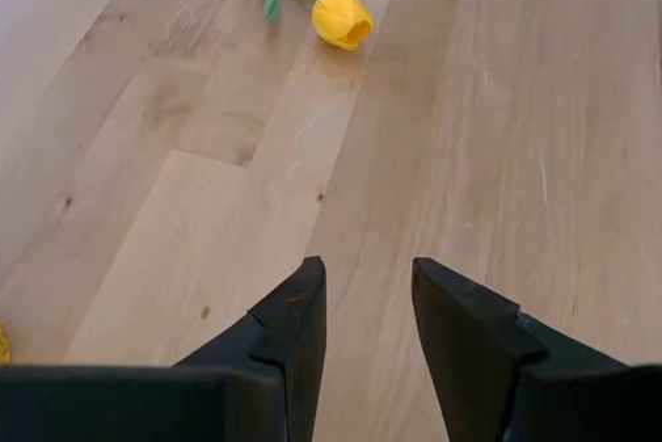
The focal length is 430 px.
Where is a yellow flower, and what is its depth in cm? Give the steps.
Pixel: (342, 21)
Opposite edges: (321, 37), (358, 0)
Size in the image = √((358 - 321)² + (37 - 0)²) = 52 px
Physical size ≈ 3.2 cm
Depth = focal length · physical size / size in the image = 430 · 3.2 / 52 = 26.5 cm
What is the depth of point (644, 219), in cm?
23.8
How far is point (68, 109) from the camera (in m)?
0.26
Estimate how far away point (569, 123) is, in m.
0.26
